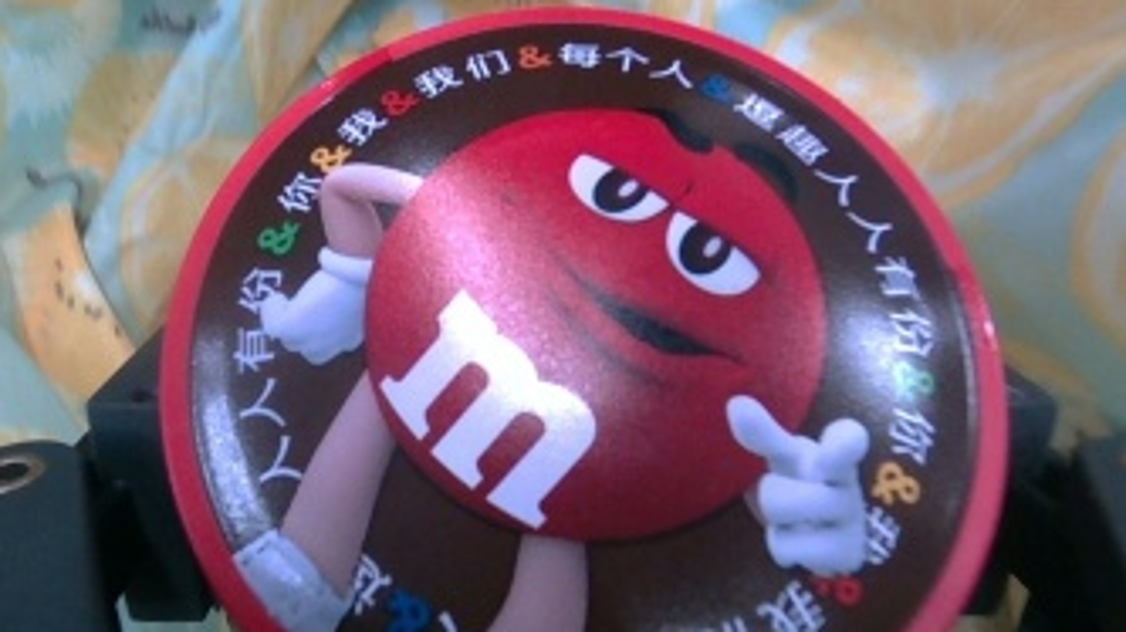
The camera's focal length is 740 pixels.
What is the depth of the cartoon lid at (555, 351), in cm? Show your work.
True span ≈ 7.6 cm
Edge pixels: (167, 351), (995, 351)
Span in pixels = 995 − 167 = 828 px
Depth = focal length × true span / span in pixels = 740 × 7.6 / 828 = 6.8 cm
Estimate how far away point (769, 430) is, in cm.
6.5
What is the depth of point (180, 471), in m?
0.06
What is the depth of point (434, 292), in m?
0.07
